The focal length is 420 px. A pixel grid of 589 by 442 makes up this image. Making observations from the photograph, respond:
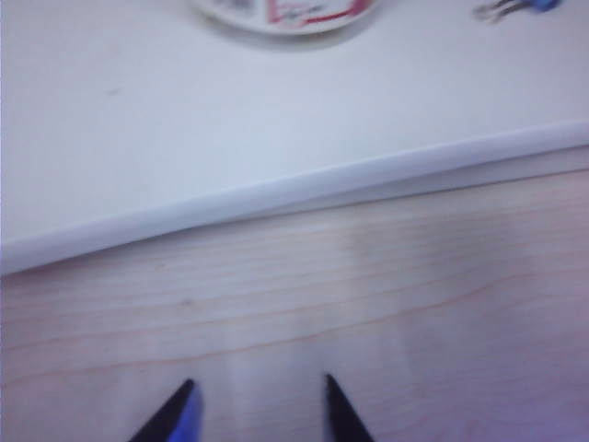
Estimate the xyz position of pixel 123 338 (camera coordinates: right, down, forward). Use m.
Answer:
(-0.067, 0.043, 0.157)

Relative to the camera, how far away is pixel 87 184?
14.6 cm

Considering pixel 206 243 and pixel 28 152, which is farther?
pixel 206 243

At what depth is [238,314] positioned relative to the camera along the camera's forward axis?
164mm

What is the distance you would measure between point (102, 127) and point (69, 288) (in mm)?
65

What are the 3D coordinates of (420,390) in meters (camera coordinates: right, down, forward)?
(0.043, 0.061, 0.152)

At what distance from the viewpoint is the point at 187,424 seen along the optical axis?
0.09 m

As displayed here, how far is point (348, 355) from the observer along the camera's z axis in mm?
157

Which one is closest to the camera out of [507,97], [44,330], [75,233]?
[75,233]

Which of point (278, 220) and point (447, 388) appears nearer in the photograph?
point (447, 388)

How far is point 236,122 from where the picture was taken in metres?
0.17

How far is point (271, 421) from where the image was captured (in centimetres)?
14.4

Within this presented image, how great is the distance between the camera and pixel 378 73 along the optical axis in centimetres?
18.5

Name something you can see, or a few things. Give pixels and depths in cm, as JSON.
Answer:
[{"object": "wooden tabletop", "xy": [368, 294], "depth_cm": 17.1}]

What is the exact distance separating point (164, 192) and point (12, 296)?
78 mm

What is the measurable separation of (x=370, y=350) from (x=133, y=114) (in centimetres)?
12.9

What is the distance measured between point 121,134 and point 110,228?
0.04m

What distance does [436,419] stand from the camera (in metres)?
0.15
